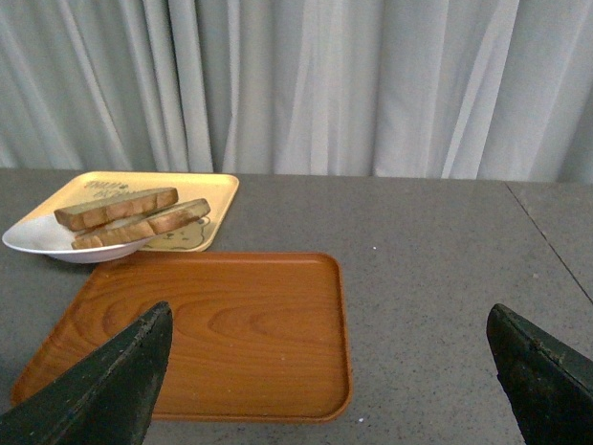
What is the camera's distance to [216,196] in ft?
2.13

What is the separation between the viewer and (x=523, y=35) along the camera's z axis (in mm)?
539

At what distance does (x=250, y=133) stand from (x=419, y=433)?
543 mm

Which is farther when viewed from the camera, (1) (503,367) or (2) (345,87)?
(2) (345,87)

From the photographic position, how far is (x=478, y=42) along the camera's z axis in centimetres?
53.8

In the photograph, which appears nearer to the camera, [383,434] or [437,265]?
[383,434]

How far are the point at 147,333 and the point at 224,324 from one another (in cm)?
33.8

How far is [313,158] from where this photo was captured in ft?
2.26

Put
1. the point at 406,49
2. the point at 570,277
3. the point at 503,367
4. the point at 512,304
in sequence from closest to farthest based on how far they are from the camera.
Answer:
1. the point at 503,367
2. the point at 512,304
3. the point at 570,277
4. the point at 406,49

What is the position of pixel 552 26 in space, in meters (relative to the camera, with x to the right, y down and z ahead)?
(0.355, -0.272, 0.525)

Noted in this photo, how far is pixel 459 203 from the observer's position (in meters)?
0.62

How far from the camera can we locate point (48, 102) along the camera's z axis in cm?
68.6

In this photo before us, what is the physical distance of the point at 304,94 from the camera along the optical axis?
0.62 meters

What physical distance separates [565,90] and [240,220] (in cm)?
54.1

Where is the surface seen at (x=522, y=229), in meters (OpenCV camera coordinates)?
(0.335, 0.010, 0.557)

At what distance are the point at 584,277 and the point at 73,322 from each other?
1.996 ft

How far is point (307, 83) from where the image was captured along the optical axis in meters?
0.61

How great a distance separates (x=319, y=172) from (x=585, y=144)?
0.45 metres

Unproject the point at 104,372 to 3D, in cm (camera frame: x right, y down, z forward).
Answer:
(-3.6, 2.8, 7.1)

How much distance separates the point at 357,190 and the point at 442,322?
308 mm

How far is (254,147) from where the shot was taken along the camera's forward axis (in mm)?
709

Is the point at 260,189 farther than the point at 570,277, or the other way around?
the point at 260,189

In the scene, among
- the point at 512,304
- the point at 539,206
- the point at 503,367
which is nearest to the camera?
the point at 503,367
